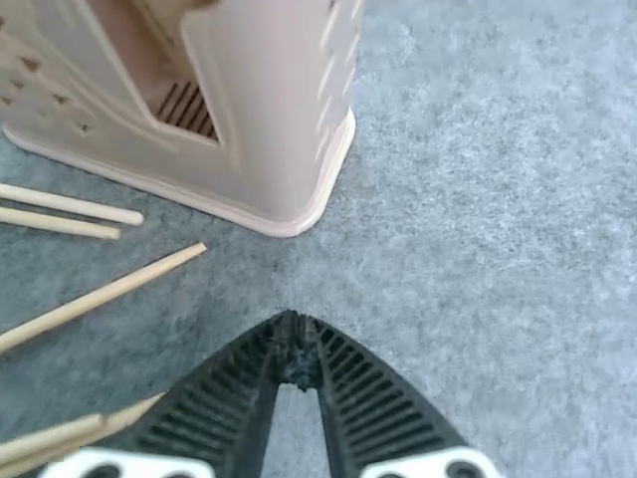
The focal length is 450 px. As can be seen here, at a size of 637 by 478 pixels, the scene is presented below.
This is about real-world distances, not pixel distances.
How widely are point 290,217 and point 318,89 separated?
61 mm

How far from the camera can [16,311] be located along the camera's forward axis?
165 millimetres

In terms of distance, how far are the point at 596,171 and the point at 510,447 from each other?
0.12 meters

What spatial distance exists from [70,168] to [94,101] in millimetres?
66

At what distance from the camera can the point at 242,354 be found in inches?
4.23

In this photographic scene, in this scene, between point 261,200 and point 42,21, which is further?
point 261,200

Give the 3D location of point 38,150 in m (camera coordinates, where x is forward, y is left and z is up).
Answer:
(0.182, 0.110, 0.033)

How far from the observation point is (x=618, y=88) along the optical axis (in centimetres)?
20.5

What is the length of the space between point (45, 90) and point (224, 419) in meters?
0.11

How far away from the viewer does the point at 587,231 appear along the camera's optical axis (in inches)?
7.05

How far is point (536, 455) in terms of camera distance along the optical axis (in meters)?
0.15

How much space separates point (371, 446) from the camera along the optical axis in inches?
3.25

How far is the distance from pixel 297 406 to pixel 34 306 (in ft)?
0.34

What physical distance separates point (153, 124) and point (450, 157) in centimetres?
11.9

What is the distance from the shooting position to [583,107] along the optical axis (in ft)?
0.66

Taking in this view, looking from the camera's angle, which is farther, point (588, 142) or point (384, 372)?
point (588, 142)

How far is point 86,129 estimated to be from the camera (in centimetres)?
15.3

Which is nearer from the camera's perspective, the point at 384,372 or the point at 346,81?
the point at 384,372

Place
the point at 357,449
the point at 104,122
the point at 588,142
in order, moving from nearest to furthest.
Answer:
the point at 357,449 < the point at 104,122 < the point at 588,142

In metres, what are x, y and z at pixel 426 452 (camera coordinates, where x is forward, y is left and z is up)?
(0.081, -0.020, -0.039)

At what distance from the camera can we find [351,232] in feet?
0.58

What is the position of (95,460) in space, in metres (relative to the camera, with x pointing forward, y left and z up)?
(0.072, 0.035, -0.036)

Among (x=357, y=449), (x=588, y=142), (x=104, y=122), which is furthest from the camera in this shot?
(x=588, y=142)
